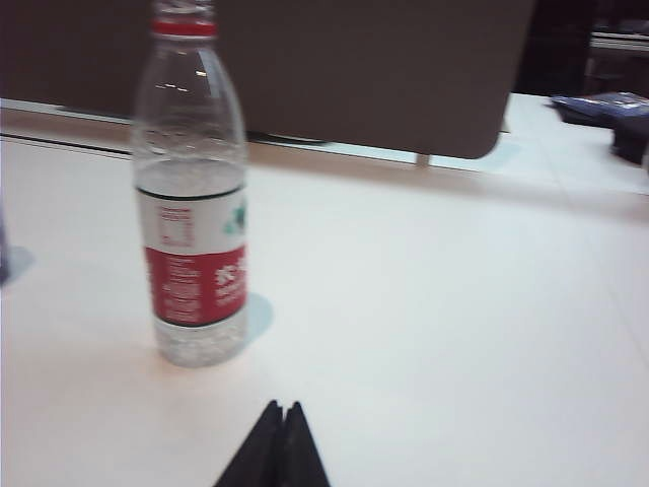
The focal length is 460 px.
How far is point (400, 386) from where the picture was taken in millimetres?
314

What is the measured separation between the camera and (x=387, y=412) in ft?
0.963

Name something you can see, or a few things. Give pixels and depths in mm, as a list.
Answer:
- bottle (191,193): 258 mm

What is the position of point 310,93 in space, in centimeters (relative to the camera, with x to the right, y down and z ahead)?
(-2.9, -22.3, 69.3)

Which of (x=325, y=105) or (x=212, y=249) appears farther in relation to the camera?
(x=325, y=105)

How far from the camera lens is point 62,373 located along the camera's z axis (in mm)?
304

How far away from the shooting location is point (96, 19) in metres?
0.715

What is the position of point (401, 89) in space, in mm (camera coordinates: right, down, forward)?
(101, -217, 659)

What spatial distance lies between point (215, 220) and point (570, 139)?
86.3cm

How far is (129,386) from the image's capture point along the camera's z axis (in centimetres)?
29.9

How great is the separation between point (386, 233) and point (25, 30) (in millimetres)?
698

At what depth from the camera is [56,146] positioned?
683 millimetres

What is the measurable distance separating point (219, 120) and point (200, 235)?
0.220 ft

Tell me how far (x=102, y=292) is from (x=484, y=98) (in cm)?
53.2

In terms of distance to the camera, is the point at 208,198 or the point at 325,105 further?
the point at 325,105

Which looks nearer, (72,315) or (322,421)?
(322,421)

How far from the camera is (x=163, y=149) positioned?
250 millimetres

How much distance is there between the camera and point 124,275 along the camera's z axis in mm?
406
